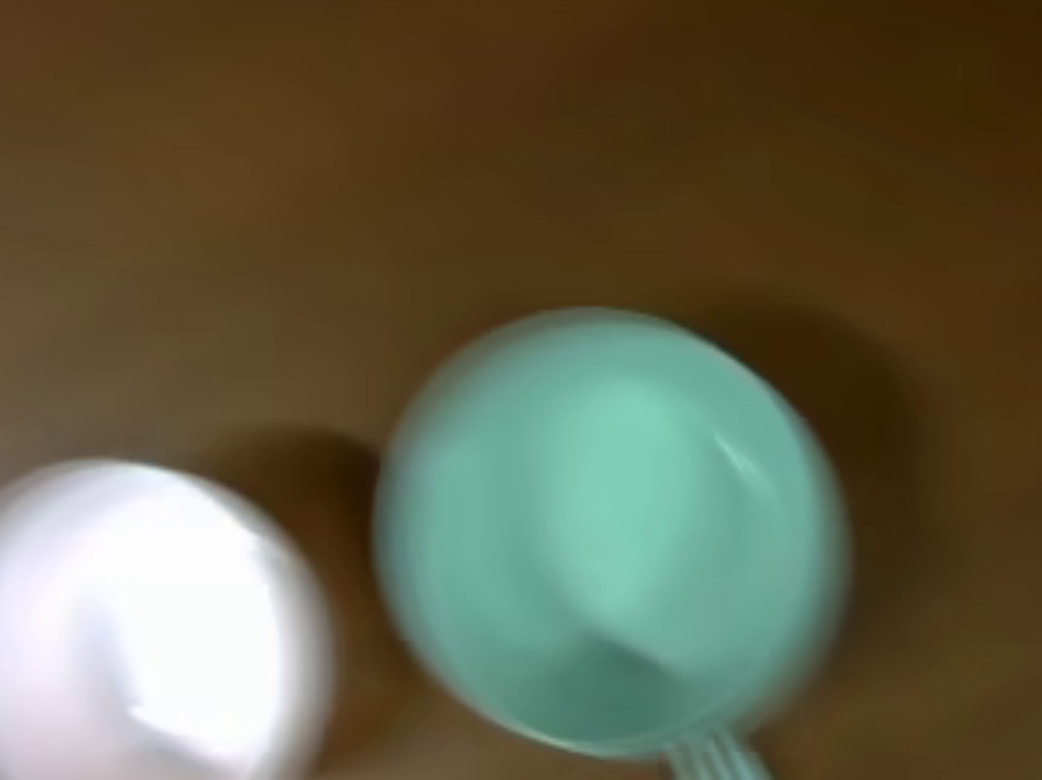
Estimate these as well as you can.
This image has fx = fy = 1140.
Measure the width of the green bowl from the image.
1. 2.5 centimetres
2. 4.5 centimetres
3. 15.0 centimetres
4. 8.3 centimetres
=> 3.
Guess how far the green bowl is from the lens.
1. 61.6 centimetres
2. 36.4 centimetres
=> 2.
